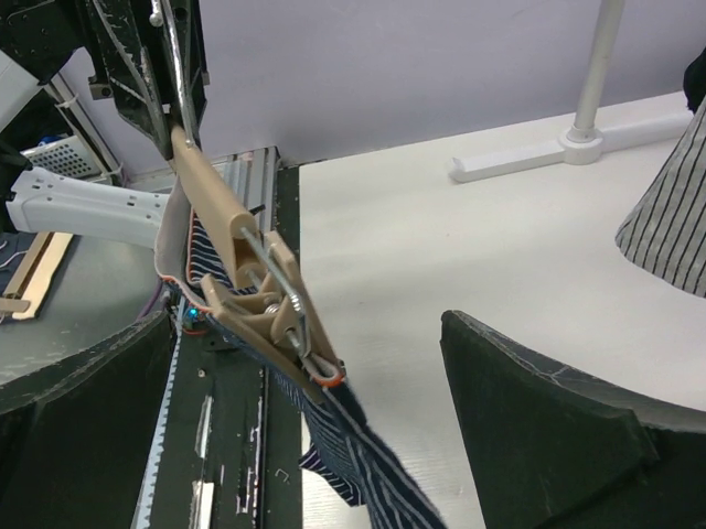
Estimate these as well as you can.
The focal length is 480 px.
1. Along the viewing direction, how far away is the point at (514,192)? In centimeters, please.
approx. 68.1 centimeters
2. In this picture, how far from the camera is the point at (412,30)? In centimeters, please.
approx. 72.1 centimeters
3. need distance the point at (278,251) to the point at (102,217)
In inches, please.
approx. 18.2 inches
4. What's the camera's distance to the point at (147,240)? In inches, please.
approx. 21.0 inches
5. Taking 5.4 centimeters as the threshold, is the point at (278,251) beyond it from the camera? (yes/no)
yes
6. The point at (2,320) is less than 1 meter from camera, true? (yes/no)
yes
